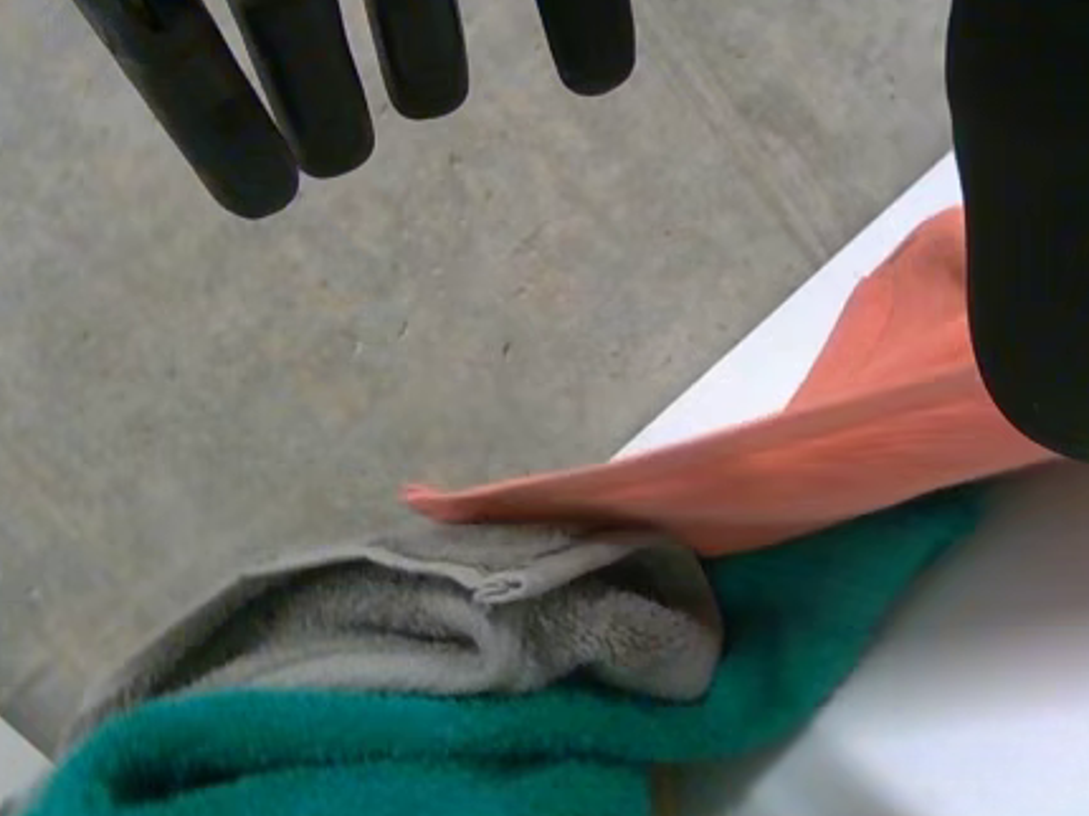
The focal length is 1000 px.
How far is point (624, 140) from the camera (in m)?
0.638
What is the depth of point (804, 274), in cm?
68.2
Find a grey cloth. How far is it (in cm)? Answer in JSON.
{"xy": [449, 609], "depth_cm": 28.4}
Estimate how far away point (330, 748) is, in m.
0.247
